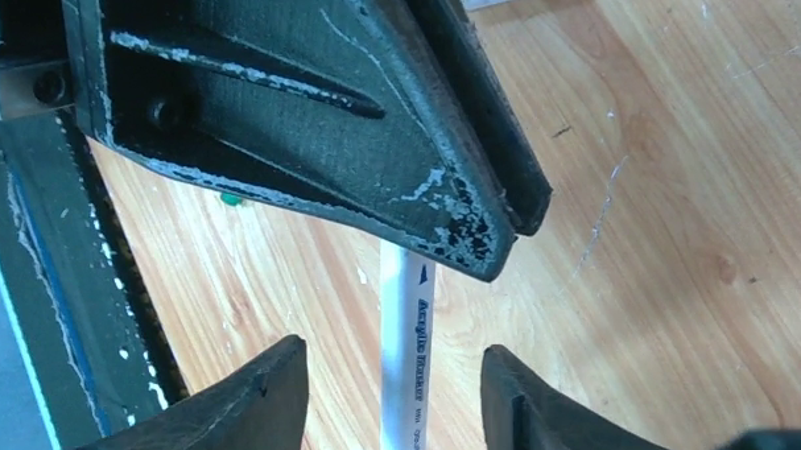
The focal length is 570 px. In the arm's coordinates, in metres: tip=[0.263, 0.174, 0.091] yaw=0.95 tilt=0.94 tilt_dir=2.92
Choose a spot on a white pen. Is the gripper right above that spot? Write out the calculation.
White pen: at (407, 273)
Where the gripper would land: (498, 323)
Offset right in the picture ≈ 0.014 m, after correcting for the viewing angle (in raw pixels, the point is left of the landing spot)
Offset up in the picture ≈ 0.021 m
Picture right, in the arm's axes = (cos(yaw), sin(yaw)) = (cos(0.95), sin(0.95)) = (0.582, 0.813)
Picture up, in the arm's axes = (-sin(yaw), cos(yaw)) = (-0.813, 0.582)
Move = offset right × picture right + offset up × picture up = 0.014 × (0.582, 0.813) + 0.021 × (-0.813, 0.582) = (-0.009, 0.024) m
Goal = tip + move = (0.263, 0.174) + (-0.009, 0.024) = (0.254, 0.198) m
Length of the move = √((-0.009)² + 0.024²) = 0.026 m
Lined up (within 0.02 m)? 0.026 ≥ 0.02, so no
